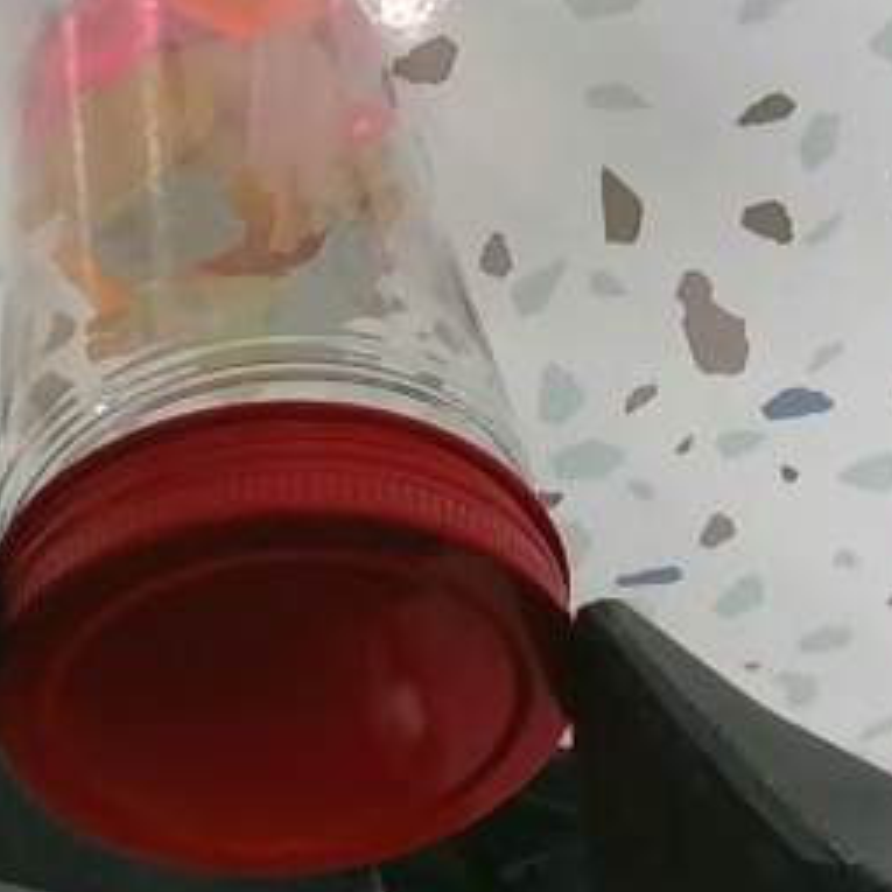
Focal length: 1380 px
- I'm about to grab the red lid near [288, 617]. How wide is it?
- Approx. 0.054 m
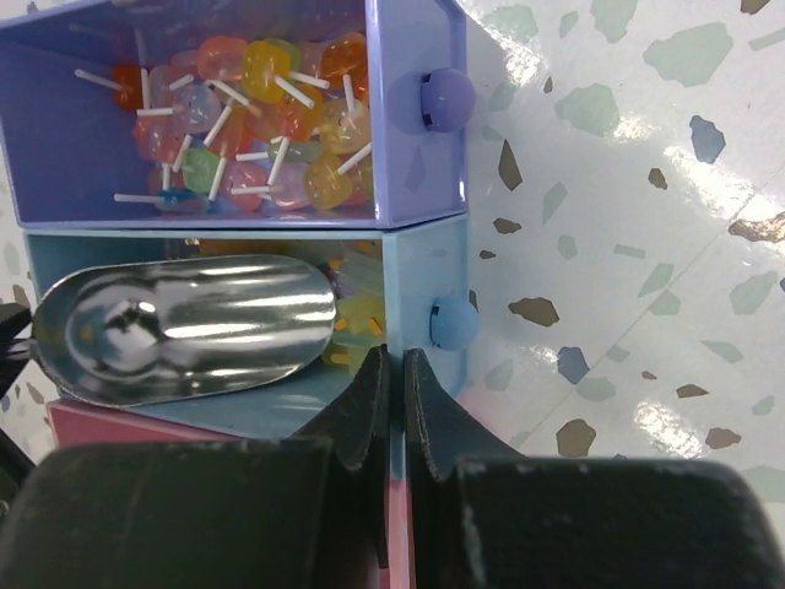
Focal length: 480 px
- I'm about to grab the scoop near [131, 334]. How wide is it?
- Approx. 0.055 m
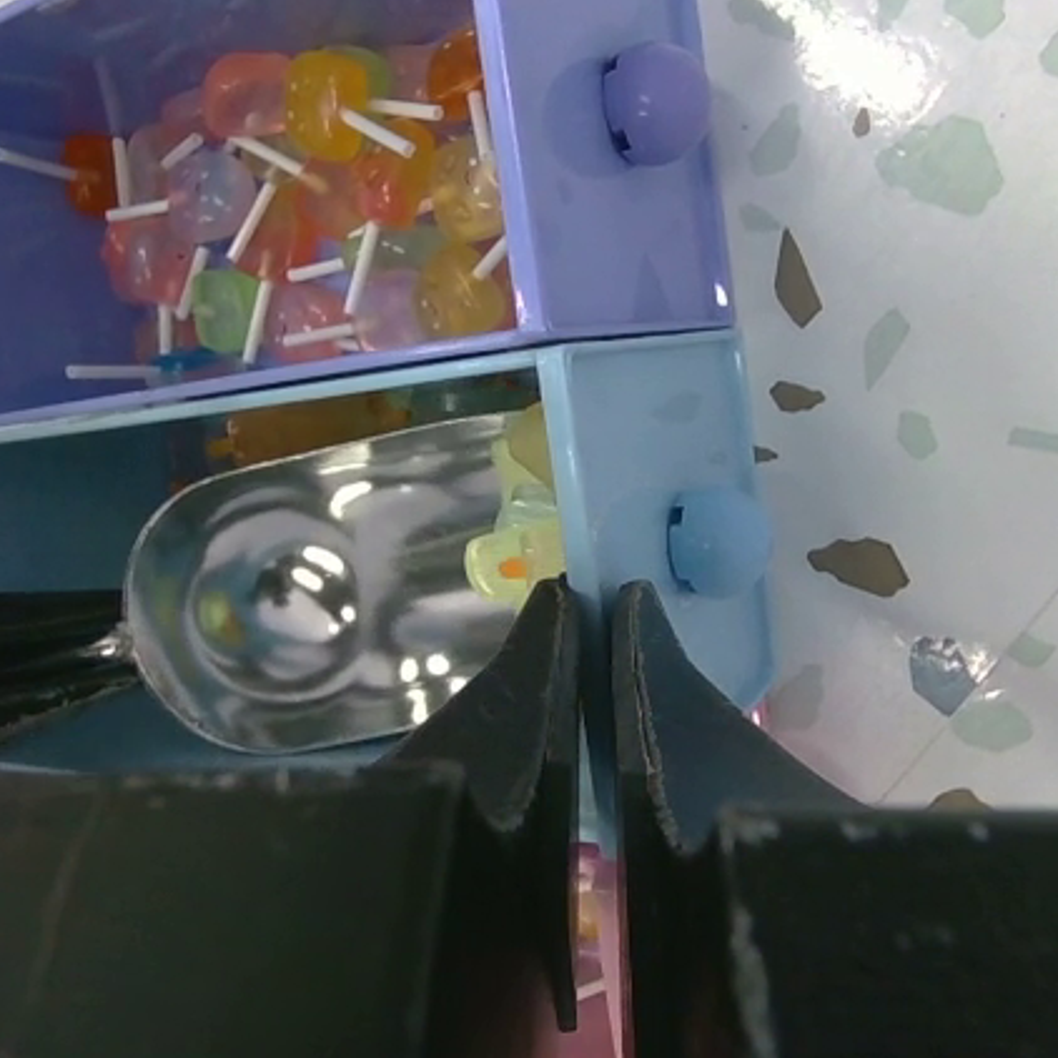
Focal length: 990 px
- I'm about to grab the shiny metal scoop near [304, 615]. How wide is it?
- Approx. 0.067 m
